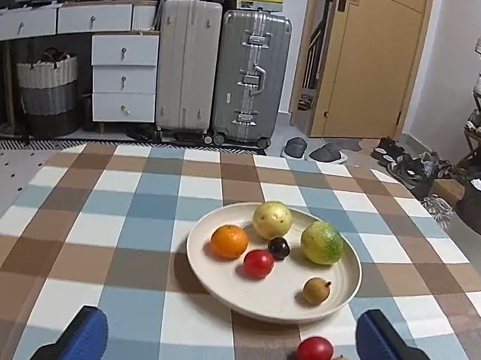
the green fruit at (x=320, y=242) physical width - 53 millimetres
camera depth of the tomato at (x=314, y=351) - 275 millimetres
estimated depth of the green fruit at (x=320, y=242) - 383 millimetres
